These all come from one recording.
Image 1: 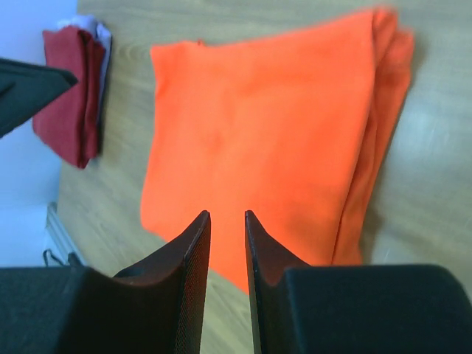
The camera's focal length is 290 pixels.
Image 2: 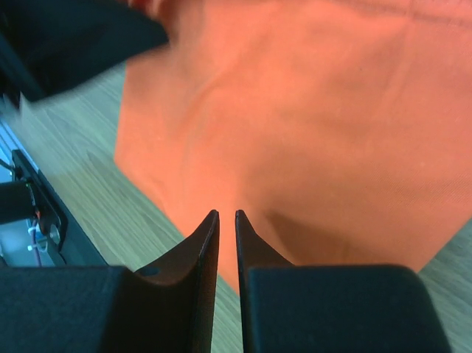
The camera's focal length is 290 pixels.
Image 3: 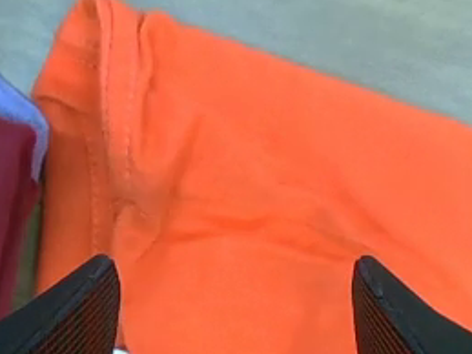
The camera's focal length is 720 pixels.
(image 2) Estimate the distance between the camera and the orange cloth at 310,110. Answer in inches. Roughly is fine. 6 in.
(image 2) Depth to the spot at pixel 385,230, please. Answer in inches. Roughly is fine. 5 in.
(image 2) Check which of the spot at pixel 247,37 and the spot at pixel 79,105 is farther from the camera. The spot at pixel 79,105.
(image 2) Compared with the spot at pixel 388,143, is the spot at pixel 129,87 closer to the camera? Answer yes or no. No.
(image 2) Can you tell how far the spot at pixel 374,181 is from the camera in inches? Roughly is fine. 5 in.
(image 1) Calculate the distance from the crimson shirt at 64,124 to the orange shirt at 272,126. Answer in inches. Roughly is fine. 16 in.
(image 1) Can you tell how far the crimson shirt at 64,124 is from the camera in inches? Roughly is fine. 19 in.
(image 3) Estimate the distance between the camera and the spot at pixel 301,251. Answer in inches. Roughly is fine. 9 in.
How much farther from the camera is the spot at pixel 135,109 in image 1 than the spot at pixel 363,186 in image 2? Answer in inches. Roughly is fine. 11 in.
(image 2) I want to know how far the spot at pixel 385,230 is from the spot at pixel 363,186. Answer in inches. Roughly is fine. 1 in.
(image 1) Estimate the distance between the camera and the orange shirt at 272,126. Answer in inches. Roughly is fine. 8 in.
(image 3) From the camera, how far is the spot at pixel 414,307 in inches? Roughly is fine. 4 in.
